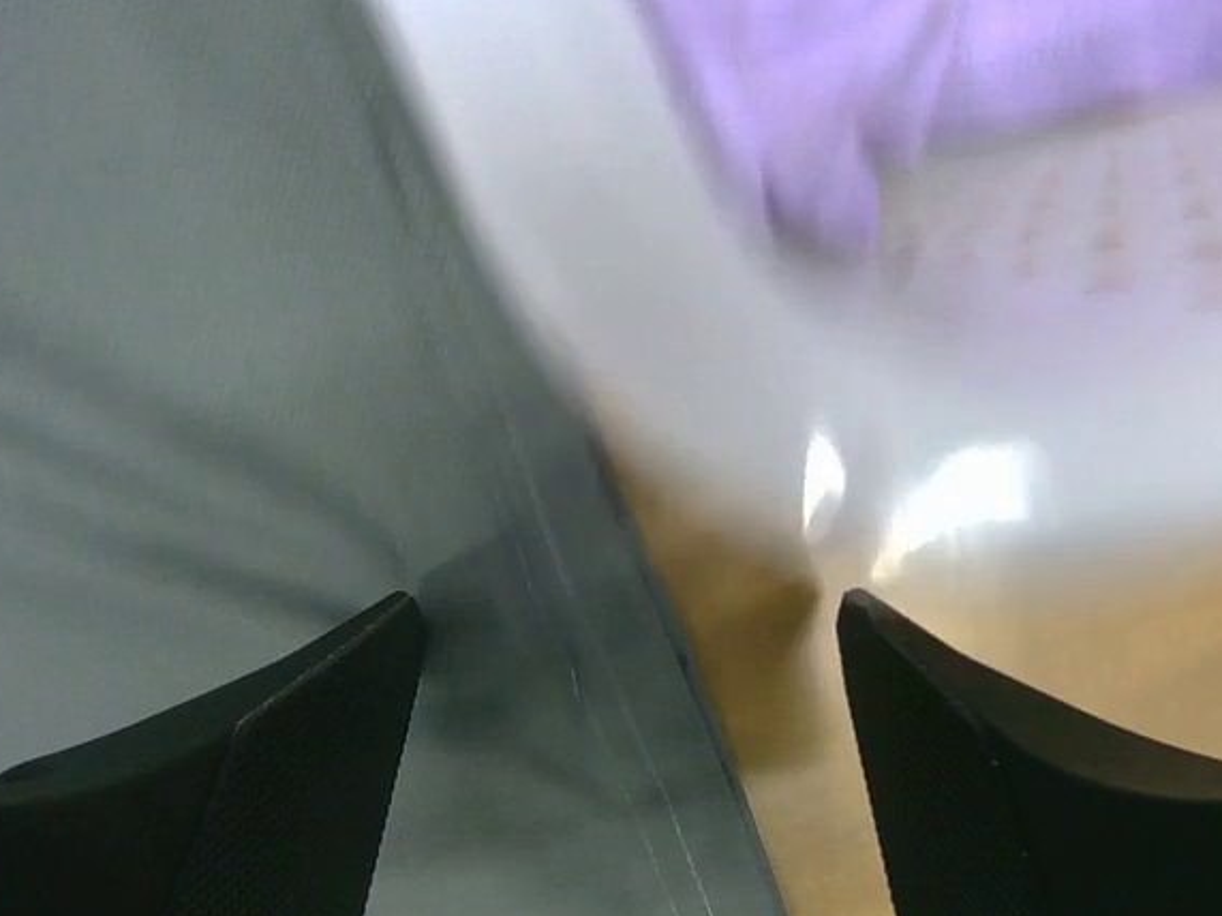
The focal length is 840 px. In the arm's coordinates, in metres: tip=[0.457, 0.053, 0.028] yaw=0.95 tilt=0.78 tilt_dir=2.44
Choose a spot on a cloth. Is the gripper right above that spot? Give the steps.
Cloth: at (968, 58)
Where the gripper would land: (622, 599)
Error right in the picture ~ 0.061 m
Error up in the picture ~ 0.095 m
Picture right, in the arm's axes = (cos(yaw), sin(yaw)) = (cos(0.95), sin(0.95)) = (0.582, 0.813)
Picture up, in the arm's axes = (-sin(yaw), cos(yaw)) = (-0.813, 0.582)
Move = error right * picture right + error up * picture up = 0.061 * (0.582, 0.813) + 0.095 * (-0.813, 0.582) = (-0.042, 0.105) m
Goal = tip + move = (0.457, 0.053) + (-0.042, 0.105) = (0.415, 0.158) m
Distance to move = sqrt((-0.042)**2 + 0.105**2) = 0.113 m
Lined up (within 0.02 m)? 0.113 >= 0.02, so no
